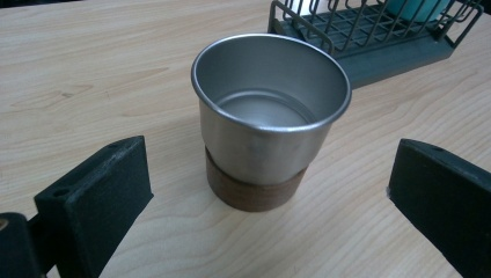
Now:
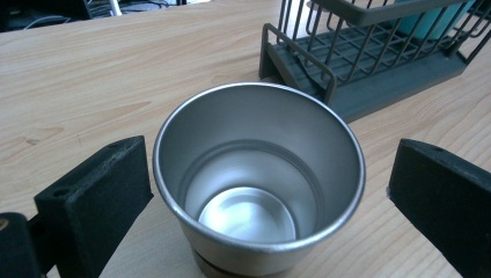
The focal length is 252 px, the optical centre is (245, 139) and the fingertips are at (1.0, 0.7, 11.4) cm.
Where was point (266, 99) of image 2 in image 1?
[277, 49]
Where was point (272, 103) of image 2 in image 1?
[281, 53]
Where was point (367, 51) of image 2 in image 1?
[362, 28]
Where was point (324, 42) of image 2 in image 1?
[325, 19]
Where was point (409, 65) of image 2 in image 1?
[401, 45]
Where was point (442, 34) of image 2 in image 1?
[429, 16]
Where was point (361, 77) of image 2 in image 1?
[357, 51]
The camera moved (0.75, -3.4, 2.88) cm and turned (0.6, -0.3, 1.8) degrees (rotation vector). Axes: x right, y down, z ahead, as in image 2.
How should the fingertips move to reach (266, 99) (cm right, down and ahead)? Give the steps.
Same point in image 1: (277, 49)
Lens distortion: small
Without the rotation = (277, 49) rotated by (-0.6, 0.3, -1.8) degrees = (275, 51)
Disparity in y = 51 − 99 = -48 px
Pixels from centre = 51 − 139 = -88 px
Depth = (focal length × move down − pixels from centre × move ahead) / disparity = (252 × (-3.4) − (-88) × 2.88) / (-48) = (-856.8 − (-253.44)) / (-48) = -603.36 / (-48) = 12.6 cm
Right of the camera = (x − centre x) × depth / focal length = (266 − 245) × 12.6 / 252 = 1.0 cm
Down from the camera = (y − centre y) × depth / focal length = (99 − 139) × 12.6 / 252 = -2.0 cm
Offset = (right, down, depth) − fingertips = (1.0, -2.0, 12.6) − (1.0, 0.7, 11.4) = (0.0, -2.7, 1.2) cm
Would the fingertips close on that exact spot? no
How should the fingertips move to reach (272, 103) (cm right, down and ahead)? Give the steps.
Same point in image 1: (281, 53)
Lens distortion: small
Without the rotation = (281, 53) rotated by (-0.6, 0.3, -1.8) degrees = (280, 55)
Disparity in y = 55 − 103 = -48 px
Pixels from centre = 55 − 139 = -84 px
Depth = (focal length × move down − pixels from centre × move ahead) / disparity = (252 × (-3.4) − (-84) × 2.88) / (-48) = (-856.8 − (-241.92)) / (-48) = -614.88 / (-48) = 12.8 cm
Right of the camera = (x − centre x) × depth / focal length = (272 − 245) × 12.8 / 252 = 1.4 cm
Down from the camera = (y − centre y) × depth / focal length = (103 − 139) × 12.8 / 252 = -1.8 cm
Offset = (right, down, depth) − fingertips = (1.4, -1.8, 12.8) − (1.0, 0.7, 11.4) = (0.4, -2.5, 1.4) cm
Would the fingertips close on that exact spot? no
